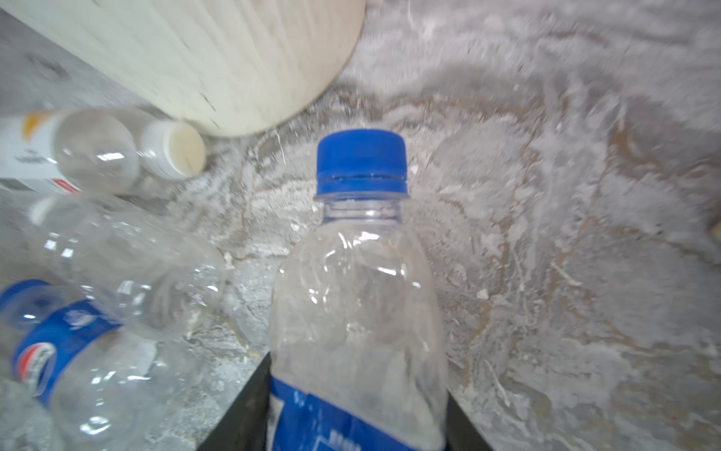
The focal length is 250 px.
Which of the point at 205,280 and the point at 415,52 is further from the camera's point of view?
the point at 415,52

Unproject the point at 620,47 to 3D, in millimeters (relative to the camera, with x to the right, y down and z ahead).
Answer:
(179, -104, 162)

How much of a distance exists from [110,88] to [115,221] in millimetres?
214

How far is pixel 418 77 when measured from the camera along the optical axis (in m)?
0.192

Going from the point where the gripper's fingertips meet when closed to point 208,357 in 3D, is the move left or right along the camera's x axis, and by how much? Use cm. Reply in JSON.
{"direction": "left", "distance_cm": 9.6}

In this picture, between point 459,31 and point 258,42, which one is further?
point 459,31

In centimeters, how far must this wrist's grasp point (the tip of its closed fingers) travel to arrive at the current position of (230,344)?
12.1

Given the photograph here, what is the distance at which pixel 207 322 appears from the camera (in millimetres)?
189

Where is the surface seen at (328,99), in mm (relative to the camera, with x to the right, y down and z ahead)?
(-11, -93, 207)

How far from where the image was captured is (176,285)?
156mm

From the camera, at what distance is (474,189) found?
16.4cm

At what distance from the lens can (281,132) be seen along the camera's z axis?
211mm

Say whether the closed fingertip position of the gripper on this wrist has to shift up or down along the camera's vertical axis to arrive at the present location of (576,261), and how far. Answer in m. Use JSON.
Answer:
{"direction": "up", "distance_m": 0.029}

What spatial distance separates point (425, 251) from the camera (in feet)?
0.533

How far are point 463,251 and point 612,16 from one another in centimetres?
17.8

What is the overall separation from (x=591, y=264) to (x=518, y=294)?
41mm

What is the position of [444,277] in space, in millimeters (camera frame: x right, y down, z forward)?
(64, 33, 157)

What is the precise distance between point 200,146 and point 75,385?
157 mm

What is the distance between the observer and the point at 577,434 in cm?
12.6

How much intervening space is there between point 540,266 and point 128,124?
0.967 feet

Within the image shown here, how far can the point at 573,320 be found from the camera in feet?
0.449

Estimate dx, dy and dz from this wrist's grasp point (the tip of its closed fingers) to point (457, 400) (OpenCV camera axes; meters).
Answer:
(0.066, 0.044, 0.047)

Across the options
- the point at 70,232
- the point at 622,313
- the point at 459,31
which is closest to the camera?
the point at 622,313

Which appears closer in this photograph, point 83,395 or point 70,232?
point 83,395

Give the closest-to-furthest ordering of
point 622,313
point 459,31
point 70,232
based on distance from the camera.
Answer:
point 622,313 < point 70,232 < point 459,31

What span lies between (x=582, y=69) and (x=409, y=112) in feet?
0.364

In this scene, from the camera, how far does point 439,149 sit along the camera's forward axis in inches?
6.91
